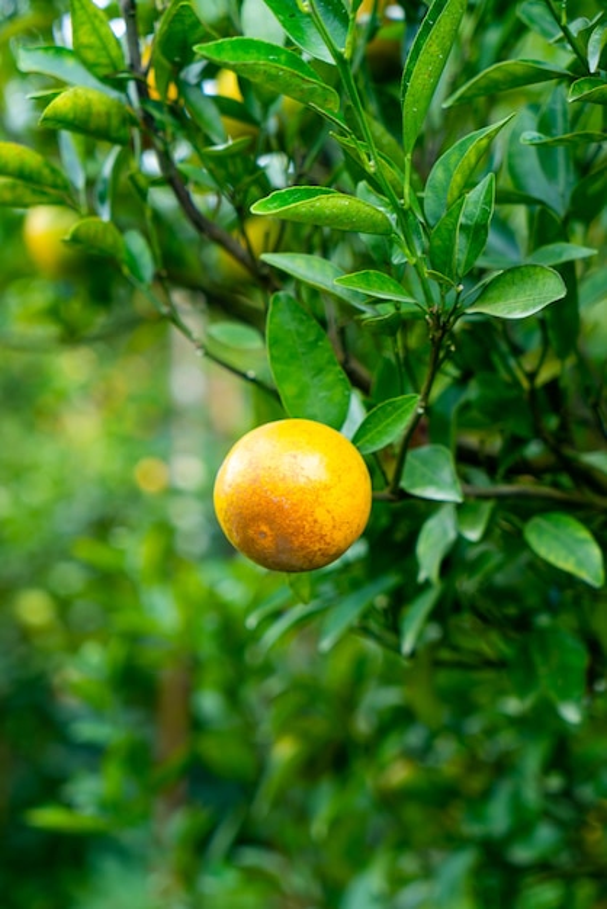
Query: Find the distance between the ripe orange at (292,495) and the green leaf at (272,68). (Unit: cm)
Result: 17.7 centimeters
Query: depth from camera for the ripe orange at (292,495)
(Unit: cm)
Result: 61.0 centimeters
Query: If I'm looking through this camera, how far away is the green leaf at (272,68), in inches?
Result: 22.5 inches
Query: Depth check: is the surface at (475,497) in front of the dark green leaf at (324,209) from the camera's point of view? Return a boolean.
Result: False
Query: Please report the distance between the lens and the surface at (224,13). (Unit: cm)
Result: 76.0 centimeters
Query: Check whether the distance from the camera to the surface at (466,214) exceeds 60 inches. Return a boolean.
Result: False
